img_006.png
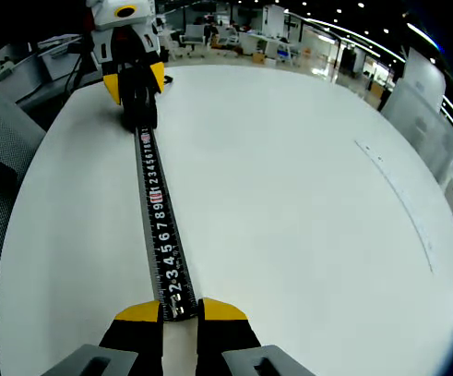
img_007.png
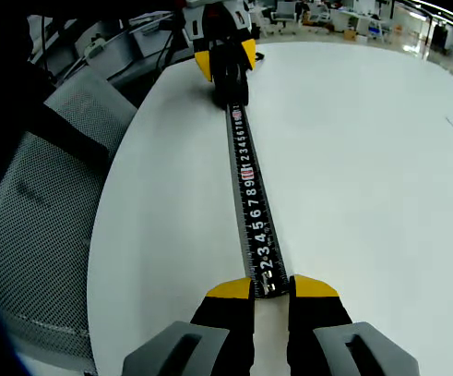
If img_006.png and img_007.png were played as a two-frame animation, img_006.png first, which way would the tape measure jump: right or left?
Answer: right
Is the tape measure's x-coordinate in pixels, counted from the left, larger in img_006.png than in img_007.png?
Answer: no
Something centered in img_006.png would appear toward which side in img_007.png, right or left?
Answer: right
